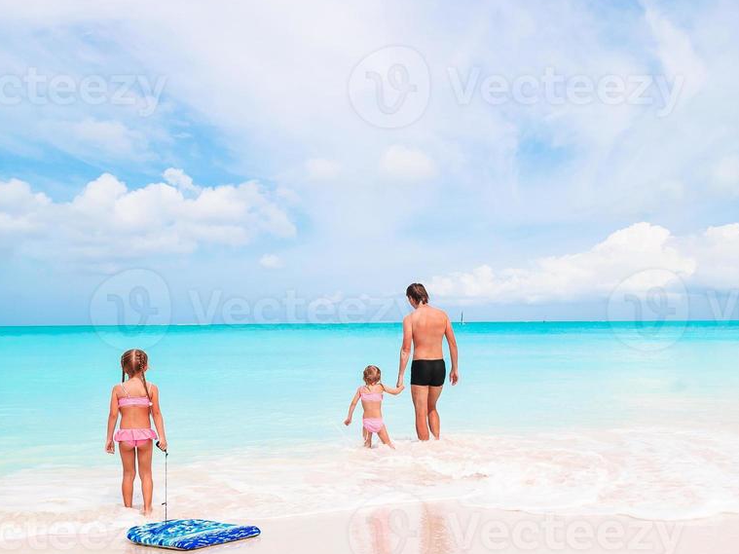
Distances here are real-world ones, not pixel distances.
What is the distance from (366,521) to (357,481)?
5.14ft

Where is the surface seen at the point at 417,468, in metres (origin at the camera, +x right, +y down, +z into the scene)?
(0.59, 2.31, 8.18)

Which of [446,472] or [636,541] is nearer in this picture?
[636,541]

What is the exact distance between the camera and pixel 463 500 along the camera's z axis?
6578 millimetres

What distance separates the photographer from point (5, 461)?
9772 millimetres

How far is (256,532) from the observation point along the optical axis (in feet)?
18.6

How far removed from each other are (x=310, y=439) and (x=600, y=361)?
73.3ft

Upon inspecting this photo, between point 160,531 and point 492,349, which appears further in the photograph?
point 492,349

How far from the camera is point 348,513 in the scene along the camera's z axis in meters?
6.30

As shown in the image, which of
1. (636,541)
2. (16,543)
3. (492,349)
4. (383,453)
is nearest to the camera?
(636,541)

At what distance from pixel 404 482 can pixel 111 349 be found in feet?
154

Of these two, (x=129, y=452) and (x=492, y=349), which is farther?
(x=492, y=349)

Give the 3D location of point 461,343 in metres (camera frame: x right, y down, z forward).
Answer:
(8.92, 6.50, 65.39)

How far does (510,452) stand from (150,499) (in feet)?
14.7

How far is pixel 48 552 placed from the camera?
556cm

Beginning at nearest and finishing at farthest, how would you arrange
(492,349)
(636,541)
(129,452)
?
1. (636,541)
2. (129,452)
3. (492,349)

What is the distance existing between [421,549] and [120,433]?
3.45 m

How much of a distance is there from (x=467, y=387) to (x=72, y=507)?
13.2m

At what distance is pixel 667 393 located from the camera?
15.8 m

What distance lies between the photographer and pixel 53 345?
57.2m

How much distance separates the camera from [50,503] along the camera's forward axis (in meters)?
7.28

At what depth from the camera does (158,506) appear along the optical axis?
6998 mm

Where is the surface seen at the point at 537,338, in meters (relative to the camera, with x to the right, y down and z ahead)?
(18.28, 6.83, 73.52)
